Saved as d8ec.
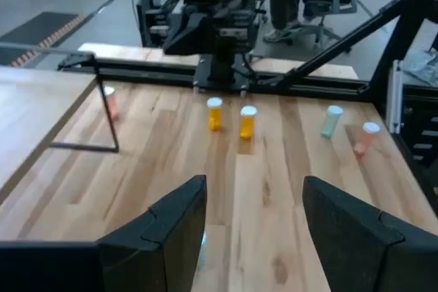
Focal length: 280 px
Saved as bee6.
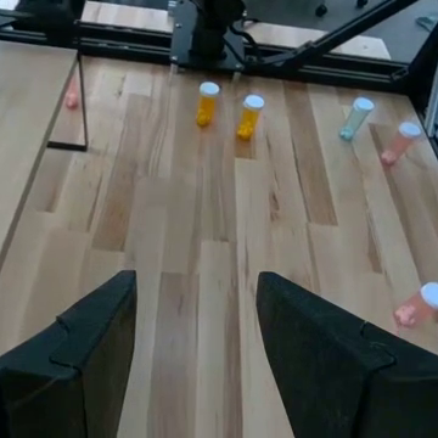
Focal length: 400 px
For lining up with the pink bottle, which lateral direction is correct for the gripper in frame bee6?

Right.

